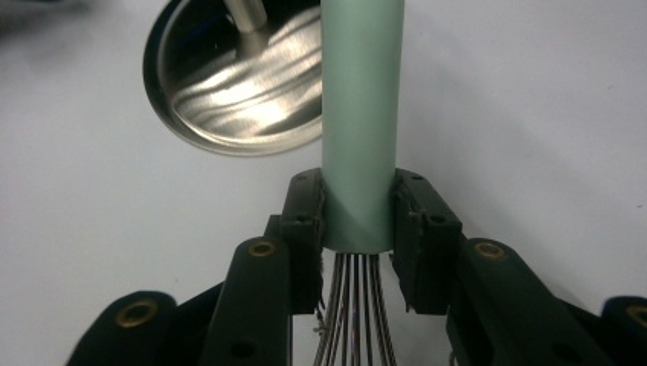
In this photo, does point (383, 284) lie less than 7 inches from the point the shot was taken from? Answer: Yes.
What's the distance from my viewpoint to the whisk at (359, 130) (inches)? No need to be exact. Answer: Around 3 inches.
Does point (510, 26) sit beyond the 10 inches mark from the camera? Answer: No.
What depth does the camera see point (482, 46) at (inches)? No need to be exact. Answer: Around 7 inches.
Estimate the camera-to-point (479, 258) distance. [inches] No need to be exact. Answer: Around 3 inches.
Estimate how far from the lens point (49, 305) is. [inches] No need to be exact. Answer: Around 7 inches.
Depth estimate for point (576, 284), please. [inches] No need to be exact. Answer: Around 6 inches.
